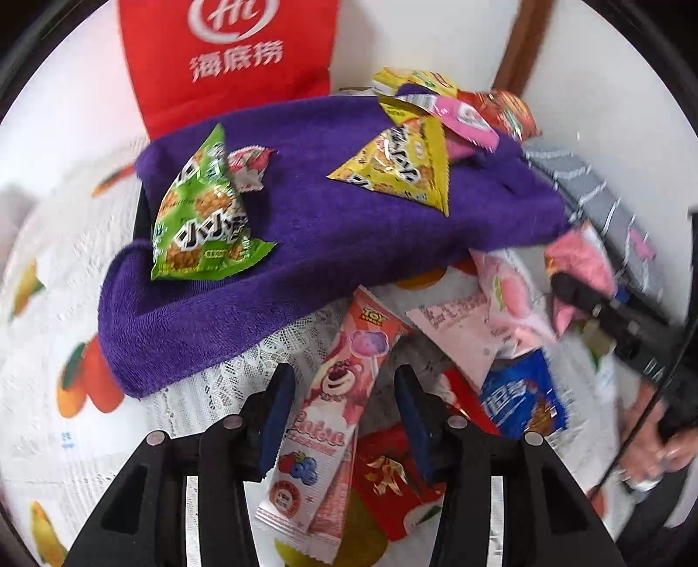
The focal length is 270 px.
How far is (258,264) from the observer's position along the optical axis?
0.468ft

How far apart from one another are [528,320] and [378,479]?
4.54 inches

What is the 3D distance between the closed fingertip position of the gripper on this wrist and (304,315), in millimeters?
35

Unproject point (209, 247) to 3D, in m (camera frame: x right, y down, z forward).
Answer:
(-0.066, -0.027, 0.118)

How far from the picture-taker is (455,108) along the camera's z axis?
163 mm

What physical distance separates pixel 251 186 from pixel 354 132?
0.455 feet

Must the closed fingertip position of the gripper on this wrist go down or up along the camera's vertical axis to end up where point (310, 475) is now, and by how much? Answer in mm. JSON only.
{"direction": "down", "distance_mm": 37}

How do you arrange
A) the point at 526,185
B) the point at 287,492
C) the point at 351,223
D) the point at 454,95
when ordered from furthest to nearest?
the point at 454,95
the point at 526,185
the point at 351,223
the point at 287,492

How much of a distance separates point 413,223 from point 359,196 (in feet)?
0.142

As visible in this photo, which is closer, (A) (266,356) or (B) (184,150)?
(A) (266,356)

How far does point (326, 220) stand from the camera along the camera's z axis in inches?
6.57

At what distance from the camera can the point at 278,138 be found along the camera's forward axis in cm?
21.3

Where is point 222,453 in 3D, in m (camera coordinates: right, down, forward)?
(-0.034, 0.042, 0.061)

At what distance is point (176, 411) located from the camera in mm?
106

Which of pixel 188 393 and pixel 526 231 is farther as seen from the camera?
pixel 526 231

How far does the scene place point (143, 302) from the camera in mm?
96

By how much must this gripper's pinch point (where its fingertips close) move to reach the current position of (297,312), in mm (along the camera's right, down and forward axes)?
(-22, -30, -6)

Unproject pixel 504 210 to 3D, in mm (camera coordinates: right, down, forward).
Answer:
(108, -62, 149)

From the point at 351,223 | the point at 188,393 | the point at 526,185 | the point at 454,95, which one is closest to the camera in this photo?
the point at 188,393

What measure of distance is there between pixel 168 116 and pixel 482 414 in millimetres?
363

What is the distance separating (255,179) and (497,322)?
17.6 centimetres

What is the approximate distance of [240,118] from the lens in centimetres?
19.5

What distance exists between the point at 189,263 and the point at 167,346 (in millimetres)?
40

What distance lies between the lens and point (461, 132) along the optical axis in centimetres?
16.7

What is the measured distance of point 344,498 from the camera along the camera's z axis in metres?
0.091

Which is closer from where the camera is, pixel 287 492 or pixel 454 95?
pixel 287 492

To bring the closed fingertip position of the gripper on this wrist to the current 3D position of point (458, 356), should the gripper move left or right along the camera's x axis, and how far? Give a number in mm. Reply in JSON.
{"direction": "right", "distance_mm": 51}
